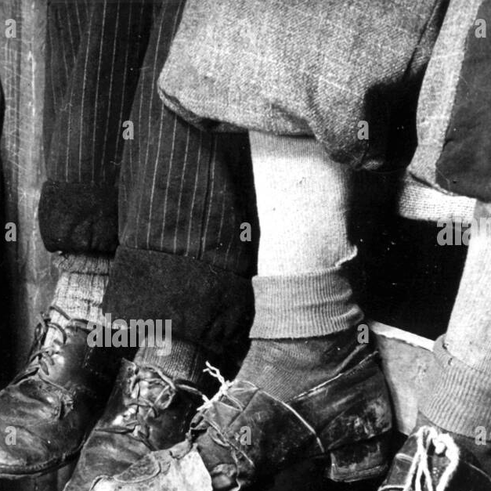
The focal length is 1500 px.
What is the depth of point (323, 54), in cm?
109.8
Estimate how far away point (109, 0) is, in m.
1.28
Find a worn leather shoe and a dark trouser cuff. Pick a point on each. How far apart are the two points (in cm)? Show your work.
Worn leather shoe: at (254, 449), depth ≈ 115.9 cm
Dark trouser cuff: at (181, 297), depth ≈ 122.3 cm
Difference across the image ≈ 13.1 cm
Depth difference = 122.3 - 115.9 = 6.4 cm
Straight-line distance = sqrt(difference across the image^2 + depth difference^2) = sqrt(13.1^2 + 6.4^2) = 14.6 cm
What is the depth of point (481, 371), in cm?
110.8
